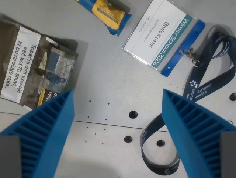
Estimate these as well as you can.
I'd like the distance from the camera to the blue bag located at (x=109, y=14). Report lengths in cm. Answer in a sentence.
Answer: Looking through the camera, the blue bag located at (x=109, y=14) is about 33.7 centimetres away.
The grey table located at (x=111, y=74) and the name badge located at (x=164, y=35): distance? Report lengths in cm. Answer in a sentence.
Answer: The segment joining the grey table located at (x=111, y=74) and the name badge located at (x=164, y=35) has a length of 11.6 centimetres.
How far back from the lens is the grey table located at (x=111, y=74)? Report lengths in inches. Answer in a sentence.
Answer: The grey table located at (x=111, y=74) has a depth from the camera of 16.2 inches.
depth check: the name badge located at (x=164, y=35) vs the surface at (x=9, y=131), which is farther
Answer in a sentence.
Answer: In terms of distance to the camera, between the name badge located at (x=164, y=35) and the surface at (x=9, y=131) the larger belongs to the name badge located at (x=164, y=35).
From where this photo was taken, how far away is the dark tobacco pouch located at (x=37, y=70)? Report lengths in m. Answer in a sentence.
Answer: The dark tobacco pouch located at (x=37, y=70) is at a depth of 0.398 metres.
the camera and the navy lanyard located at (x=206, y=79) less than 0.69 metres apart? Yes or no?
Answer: Yes
